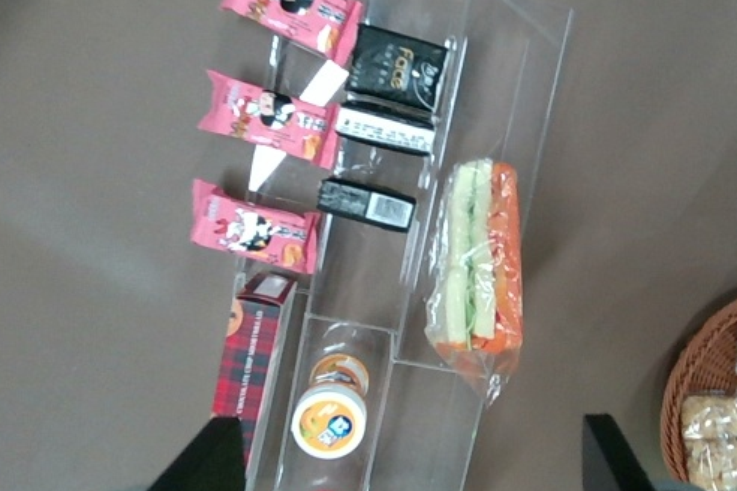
Q1. For a two-finger grasp, how wide is the small black packet @ (396, 68)? No need to be exact.
A1. Approximately 0.07 m.

Q2. Where along the depth axis is the small black packet @ (396, 68), counting from the camera? No need to be exact.
A2. Approximately 0.44 m.

